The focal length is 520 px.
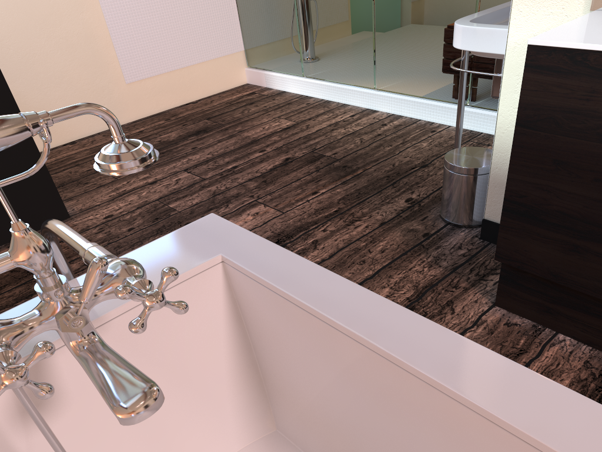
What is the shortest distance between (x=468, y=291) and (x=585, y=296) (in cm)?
41

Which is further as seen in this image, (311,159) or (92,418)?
(311,159)

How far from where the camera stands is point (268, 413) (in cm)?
106

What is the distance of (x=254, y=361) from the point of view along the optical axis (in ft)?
3.41

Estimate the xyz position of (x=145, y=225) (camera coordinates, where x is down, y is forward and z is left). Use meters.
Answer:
(-0.10, 2.45, 0.73)

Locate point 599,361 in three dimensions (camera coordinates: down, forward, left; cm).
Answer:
(33, 151, -86)

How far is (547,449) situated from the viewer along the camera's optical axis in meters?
0.56

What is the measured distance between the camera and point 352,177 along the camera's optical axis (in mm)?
2671

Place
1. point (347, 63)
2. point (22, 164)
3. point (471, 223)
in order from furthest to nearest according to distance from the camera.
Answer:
point (347, 63), point (22, 164), point (471, 223)

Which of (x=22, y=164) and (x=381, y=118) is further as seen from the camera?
(x=381, y=118)

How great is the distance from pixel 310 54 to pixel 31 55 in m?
1.82

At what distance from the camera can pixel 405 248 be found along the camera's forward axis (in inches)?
81.9

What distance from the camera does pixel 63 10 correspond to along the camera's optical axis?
10.6 feet

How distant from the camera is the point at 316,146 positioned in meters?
3.06

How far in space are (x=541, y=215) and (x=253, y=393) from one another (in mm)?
917

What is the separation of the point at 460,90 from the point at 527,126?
2.93ft

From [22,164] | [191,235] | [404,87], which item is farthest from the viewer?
[404,87]

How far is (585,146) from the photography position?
124cm

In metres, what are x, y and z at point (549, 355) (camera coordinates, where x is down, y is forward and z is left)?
(0.32, 1.55, -0.74)

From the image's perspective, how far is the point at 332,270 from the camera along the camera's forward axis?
2.00 metres

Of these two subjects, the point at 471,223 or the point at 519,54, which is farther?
the point at 471,223

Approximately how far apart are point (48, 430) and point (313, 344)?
1.30 ft

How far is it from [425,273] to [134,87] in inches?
108
